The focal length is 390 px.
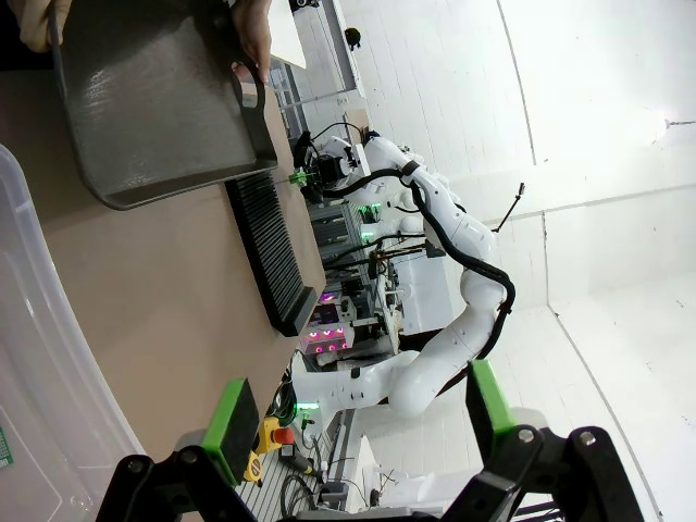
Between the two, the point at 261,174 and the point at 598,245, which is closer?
the point at 261,174

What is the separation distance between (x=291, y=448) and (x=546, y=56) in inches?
172.03

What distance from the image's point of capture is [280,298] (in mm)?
774

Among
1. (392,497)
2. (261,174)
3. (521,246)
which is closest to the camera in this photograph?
(261,174)

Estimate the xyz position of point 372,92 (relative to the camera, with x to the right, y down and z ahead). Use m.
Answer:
(0.268, -1.867, 3.956)

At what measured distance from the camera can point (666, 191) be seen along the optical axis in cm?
372.5

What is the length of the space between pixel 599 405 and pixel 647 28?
13.866 feet

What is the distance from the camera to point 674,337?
3188mm

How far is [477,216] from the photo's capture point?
14.195 feet

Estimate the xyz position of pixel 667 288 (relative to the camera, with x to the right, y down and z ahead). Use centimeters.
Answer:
(415.6, 28.3, 392.8)

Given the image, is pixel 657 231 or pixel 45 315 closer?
pixel 45 315

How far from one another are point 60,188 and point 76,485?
28.5 centimetres

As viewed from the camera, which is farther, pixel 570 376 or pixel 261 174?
pixel 570 376

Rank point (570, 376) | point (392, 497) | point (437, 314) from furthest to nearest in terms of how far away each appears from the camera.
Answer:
point (570, 376), point (437, 314), point (392, 497)

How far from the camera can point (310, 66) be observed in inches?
145.57

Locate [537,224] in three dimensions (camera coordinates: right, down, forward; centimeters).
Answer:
(222.8, -49.6, 424.3)

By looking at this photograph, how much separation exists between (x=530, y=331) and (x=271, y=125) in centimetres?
426.6

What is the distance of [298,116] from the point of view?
376.1cm

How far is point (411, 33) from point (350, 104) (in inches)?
41.44

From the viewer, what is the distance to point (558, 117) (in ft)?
12.181

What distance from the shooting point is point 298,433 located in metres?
1.008

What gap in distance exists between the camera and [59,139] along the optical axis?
1.032 ft

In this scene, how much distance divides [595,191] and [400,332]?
9.854 feet
